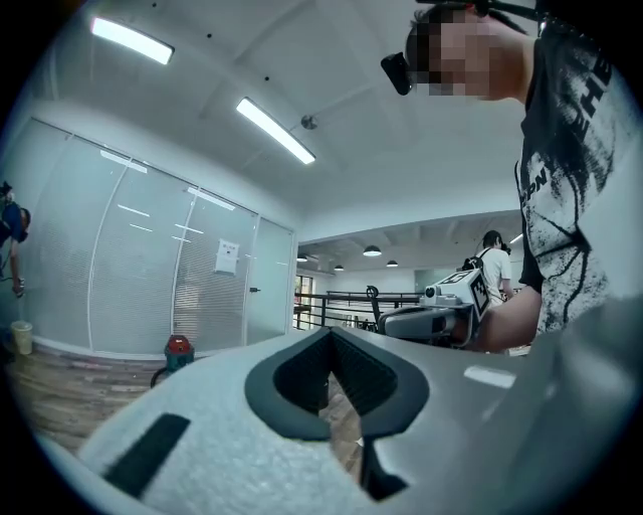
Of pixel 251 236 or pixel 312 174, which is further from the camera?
pixel 312 174

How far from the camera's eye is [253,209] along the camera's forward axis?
2.443 meters

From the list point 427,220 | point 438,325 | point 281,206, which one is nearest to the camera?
point 438,325

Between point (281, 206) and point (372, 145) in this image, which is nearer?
point (372, 145)

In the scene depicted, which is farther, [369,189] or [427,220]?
[369,189]

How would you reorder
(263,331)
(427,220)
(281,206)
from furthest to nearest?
(281,206) → (263,331) → (427,220)

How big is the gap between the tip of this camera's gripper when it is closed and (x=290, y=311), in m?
3.265

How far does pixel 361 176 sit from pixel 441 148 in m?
1.658

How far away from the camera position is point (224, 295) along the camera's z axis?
1971mm

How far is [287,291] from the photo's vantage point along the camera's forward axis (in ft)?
10.130

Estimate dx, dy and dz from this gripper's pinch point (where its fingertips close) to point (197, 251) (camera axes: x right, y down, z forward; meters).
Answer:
(-1.741, -0.118, 1.571)

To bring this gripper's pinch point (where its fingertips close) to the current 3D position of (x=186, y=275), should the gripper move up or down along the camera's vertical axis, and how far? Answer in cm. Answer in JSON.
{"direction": "down", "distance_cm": 18.5}

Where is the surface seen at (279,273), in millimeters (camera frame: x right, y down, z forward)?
(-918, 328, 2937)

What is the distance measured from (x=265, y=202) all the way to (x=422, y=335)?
120.32 inches

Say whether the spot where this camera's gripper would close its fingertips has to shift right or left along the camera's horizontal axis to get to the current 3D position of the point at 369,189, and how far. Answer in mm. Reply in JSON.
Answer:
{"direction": "right", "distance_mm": 821}

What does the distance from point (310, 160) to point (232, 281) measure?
2134 millimetres

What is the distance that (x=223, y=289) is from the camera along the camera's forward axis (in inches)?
77.30

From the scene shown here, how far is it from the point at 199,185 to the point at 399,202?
10.200ft

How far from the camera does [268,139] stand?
7.061 feet

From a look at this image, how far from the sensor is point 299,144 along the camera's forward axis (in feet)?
5.376

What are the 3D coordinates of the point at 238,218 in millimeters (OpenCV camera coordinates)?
(-1424, -622, 2233)

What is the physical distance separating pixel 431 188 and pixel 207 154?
11.807ft

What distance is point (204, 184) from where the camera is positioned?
5.684 feet

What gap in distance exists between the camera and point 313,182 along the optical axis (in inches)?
133.33

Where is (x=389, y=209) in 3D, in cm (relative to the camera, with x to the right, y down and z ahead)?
(108.1, -80.0, 239.7)

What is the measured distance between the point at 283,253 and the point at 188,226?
179.8 centimetres

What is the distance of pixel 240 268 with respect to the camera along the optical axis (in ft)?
7.319
